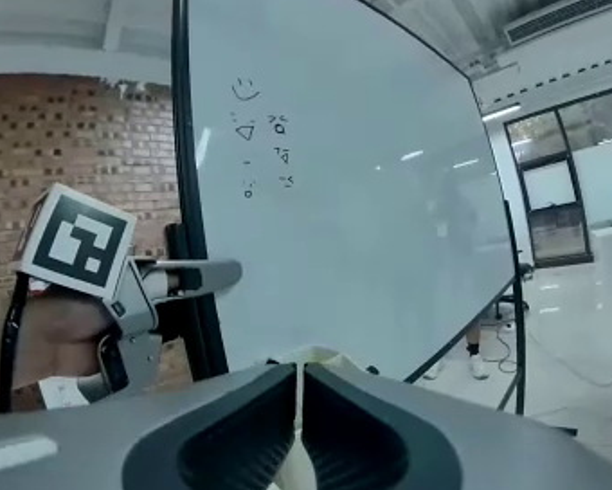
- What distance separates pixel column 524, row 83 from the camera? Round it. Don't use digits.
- nine feet
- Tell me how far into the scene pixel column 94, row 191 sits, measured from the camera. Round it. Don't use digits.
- four feet
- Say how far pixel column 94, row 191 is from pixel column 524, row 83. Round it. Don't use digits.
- sixteen feet
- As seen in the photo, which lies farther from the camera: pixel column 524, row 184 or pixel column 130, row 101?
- pixel column 524, row 184
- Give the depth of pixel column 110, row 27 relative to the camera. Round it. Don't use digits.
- four feet
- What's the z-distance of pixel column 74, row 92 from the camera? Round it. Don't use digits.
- four feet
